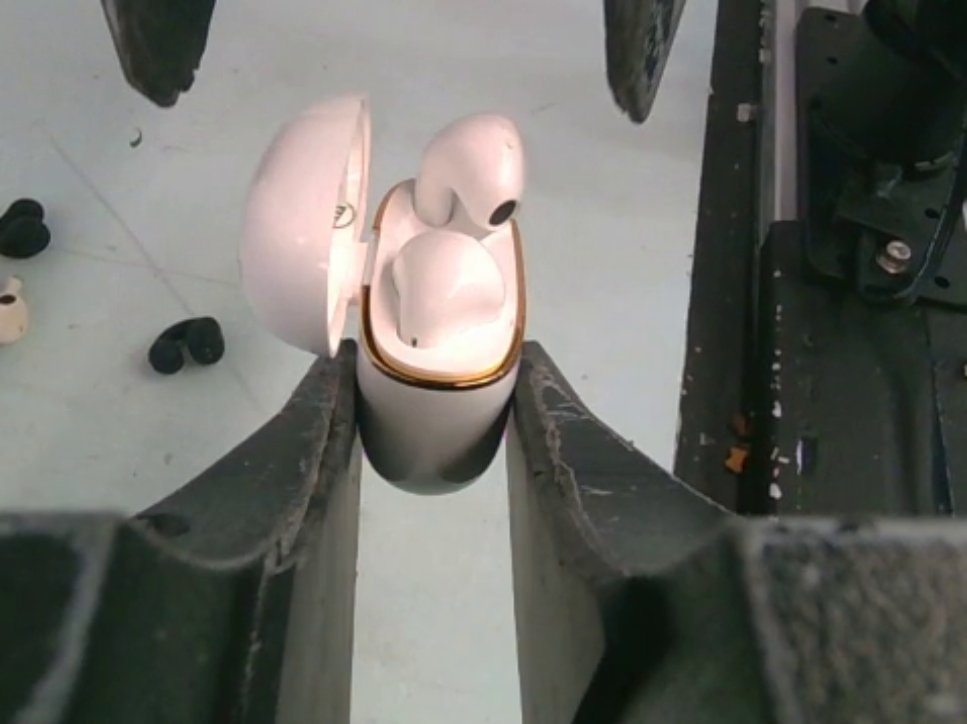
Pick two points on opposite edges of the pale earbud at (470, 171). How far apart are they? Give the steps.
Physical size ≈ 1.5 cm
Edges: (423, 159), (523, 185)
Apparent size = √((523 - 423)² + (185 - 159)²) = 103 px
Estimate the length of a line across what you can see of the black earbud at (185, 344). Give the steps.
Physical size ≈ 2.7 cm
Edges: (149, 353), (223, 336)
Apparent size = √((223 - 149)² + (353 - 336)²) = 76 px
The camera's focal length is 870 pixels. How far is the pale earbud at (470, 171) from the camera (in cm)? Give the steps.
Depth = focal length × physical size / apparent size = 870 × 1.5 / 103 = 12.7 cm
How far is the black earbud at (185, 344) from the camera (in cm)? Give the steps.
Depth = focal length × physical size / apparent size = 870 × 2.7 / 76 = 30.9 cm
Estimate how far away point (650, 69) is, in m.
0.13
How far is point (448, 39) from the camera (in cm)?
45.5
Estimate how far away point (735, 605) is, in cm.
4.0
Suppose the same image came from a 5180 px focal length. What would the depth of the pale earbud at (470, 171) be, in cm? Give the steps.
Depth = focal length × physical size / apparent size = 5180 × 1.5 / 103 = 75.4 cm
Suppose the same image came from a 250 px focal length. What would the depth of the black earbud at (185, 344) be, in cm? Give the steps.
Depth = focal length × physical size / apparent size = 250 × 2.7 / 76 = 8.9 cm
